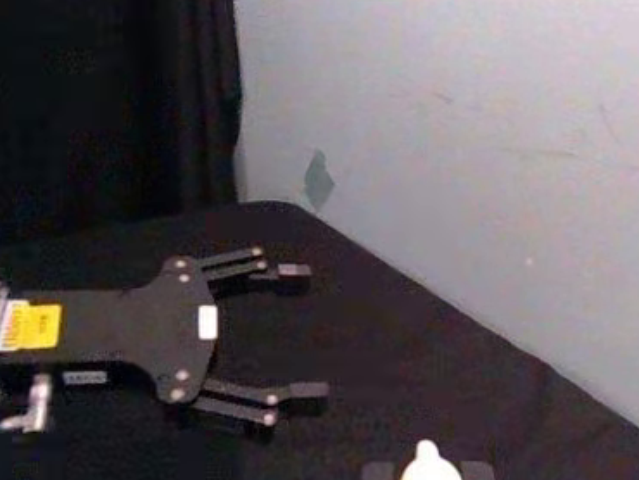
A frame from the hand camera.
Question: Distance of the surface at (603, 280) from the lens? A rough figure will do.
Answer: ~46 cm.

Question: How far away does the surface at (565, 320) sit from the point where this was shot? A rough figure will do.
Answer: ~50 cm.

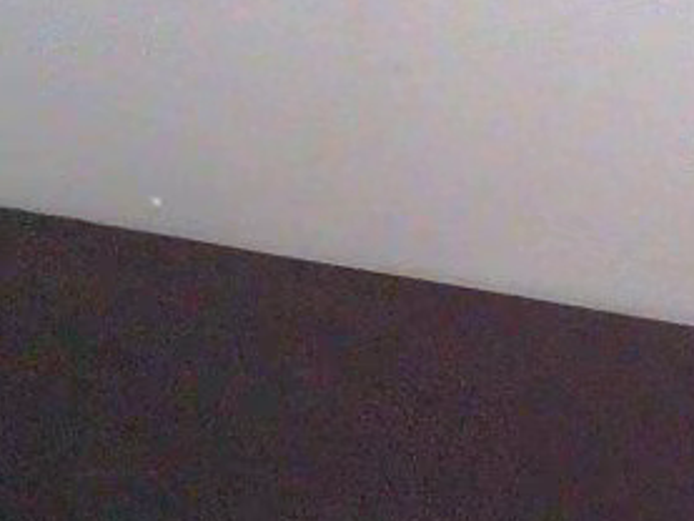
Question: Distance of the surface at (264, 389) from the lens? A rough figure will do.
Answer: ~34 cm.

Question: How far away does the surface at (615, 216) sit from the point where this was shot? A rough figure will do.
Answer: ~37 cm.

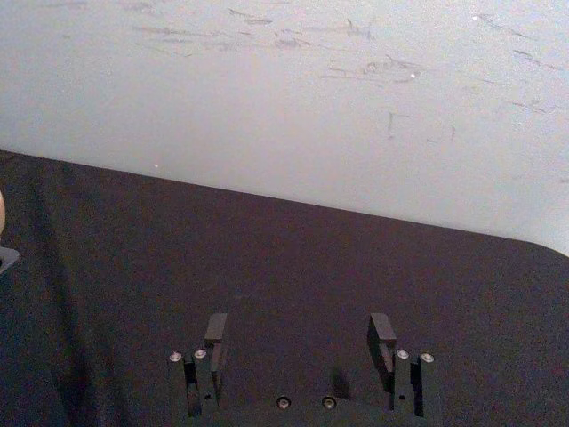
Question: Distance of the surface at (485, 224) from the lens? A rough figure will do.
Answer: ~39 cm.

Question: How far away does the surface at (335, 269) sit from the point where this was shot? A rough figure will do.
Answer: ~31 cm.

